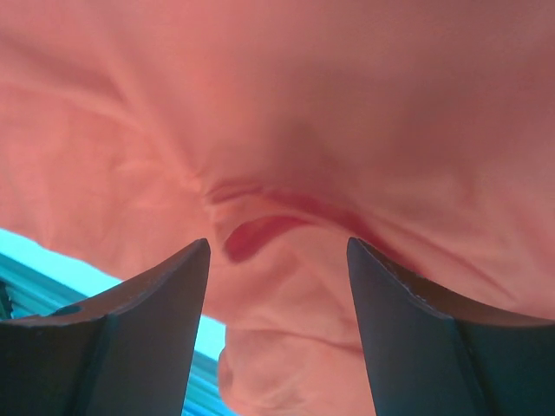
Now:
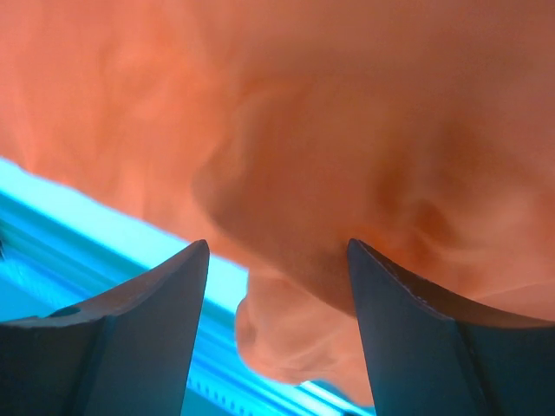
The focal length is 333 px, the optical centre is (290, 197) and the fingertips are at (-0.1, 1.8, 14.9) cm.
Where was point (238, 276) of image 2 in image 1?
[218, 330]
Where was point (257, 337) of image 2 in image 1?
[235, 380]
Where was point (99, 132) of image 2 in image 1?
[106, 217]
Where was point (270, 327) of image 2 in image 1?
[245, 371]
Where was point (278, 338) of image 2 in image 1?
[252, 380]
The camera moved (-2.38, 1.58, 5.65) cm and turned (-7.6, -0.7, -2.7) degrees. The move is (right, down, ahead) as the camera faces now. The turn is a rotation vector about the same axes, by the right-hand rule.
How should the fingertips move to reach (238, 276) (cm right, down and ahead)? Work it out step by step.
In image 1: (218, 330)
Lens distortion: small, but the shift is too small to rely on once the turn is undone
Depth by eye: about 24.0 cm
Right of the camera = (x - centre x) * depth / focal length = (238 - 290) * 24.0 / 333 = -3.7 cm
Down from the camera = (y - centre y) * depth / focal length = (276 - 197) * 24.0 / 333 = 5.7 cm
Offset = (right, down, depth) - fingertips = (-3.7, 5.7, 24.0) - (-0.1, 1.8, 14.9) = (-3.6, 3.9, 9.1) cm
Between the fingers? no
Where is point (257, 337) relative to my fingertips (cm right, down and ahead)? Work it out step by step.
In image 1: (235, 380)
Lens distortion: too large to triangulate
Depth by eye: about 19.8 cm
Right of the camera: about -2.0 cm
Down from the camera: about 8.6 cm
Offset = (right, down, depth) - fingertips = (-2.0, 8.6, 19.8) - (-0.1, 1.8, 14.9) = (-1.9, 6.8, 4.9) cm
Between the fingers? no
